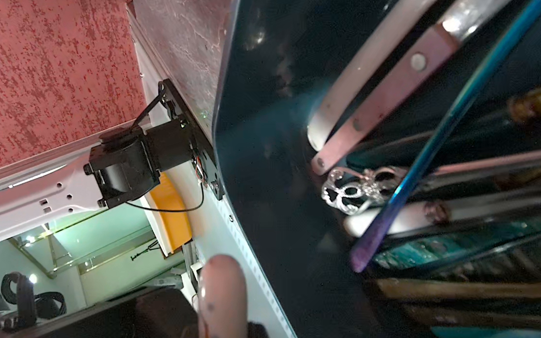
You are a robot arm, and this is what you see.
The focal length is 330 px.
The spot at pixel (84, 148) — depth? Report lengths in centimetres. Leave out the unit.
74.3
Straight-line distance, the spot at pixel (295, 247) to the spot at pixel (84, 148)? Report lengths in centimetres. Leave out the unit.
71.4
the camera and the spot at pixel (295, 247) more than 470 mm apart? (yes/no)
No.
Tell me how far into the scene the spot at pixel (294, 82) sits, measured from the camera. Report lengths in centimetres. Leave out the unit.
18.2
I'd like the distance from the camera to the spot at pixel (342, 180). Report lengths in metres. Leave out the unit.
0.183
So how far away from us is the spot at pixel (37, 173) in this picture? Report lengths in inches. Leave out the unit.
27.7
